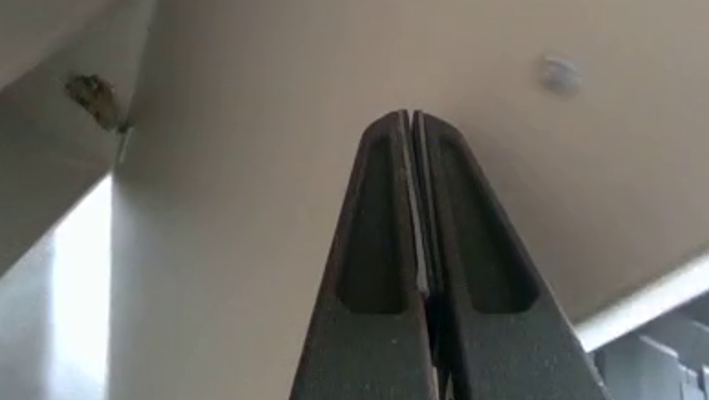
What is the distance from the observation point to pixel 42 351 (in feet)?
2.118

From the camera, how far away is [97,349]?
0.686 meters

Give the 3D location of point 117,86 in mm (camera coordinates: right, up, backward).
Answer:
(-194, 93, -488)

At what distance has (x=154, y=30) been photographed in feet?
1.359

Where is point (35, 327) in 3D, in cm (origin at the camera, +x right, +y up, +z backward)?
(-33.5, -13.4, -64.2)

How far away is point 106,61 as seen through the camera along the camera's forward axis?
0.473 metres

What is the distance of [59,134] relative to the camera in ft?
1.920

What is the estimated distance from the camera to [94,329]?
0.680 metres

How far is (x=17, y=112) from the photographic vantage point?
58.0 cm

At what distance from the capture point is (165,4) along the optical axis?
1.297ft

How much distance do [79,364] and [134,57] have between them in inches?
14.99

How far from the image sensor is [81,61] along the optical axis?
48.6 cm

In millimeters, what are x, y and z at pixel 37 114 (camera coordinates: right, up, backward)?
(-304, 83, -573)
